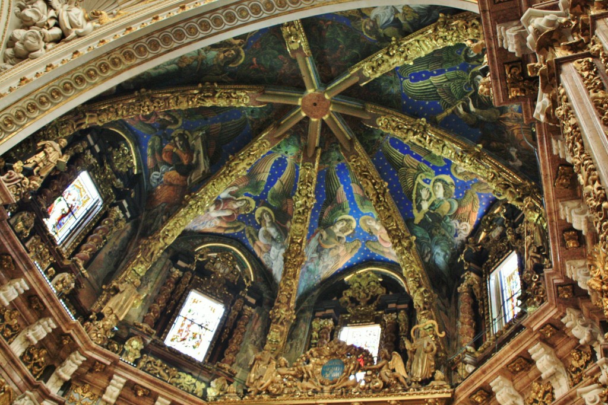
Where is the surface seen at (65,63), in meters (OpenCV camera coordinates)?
(-3.75, -2.18, 8.88)

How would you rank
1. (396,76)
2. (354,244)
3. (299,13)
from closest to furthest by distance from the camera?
1. (299,13)
2. (396,76)
3. (354,244)

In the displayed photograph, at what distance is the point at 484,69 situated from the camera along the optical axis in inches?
431

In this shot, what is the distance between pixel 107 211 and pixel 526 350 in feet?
28.5

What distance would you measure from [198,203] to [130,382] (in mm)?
4108

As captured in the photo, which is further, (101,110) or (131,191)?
(131,191)

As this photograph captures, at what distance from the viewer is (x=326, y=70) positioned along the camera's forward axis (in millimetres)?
12281

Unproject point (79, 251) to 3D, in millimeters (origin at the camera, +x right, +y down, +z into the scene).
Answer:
(-4474, 981, 11250)

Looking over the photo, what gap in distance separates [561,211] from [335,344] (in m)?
5.79

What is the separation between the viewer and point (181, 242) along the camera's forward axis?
1385 centimetres

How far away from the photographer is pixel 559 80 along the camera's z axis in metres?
4.64

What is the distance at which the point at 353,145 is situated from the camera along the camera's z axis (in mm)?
12992

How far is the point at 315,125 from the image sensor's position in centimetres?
1295

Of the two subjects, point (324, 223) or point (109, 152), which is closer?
point (109, 152)

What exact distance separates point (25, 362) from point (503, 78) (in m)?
8.52

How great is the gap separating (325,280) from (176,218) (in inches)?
167

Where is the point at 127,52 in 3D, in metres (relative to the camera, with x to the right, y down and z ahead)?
(-3.03, -2.57, 9.68)

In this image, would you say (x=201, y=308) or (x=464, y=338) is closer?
(x=464, y=338)

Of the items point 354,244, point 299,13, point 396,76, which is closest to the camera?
point 299,13

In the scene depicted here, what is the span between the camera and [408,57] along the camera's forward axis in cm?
1066

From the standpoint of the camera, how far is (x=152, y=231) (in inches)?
500

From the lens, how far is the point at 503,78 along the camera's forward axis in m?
6.06

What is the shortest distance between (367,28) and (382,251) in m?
5.54
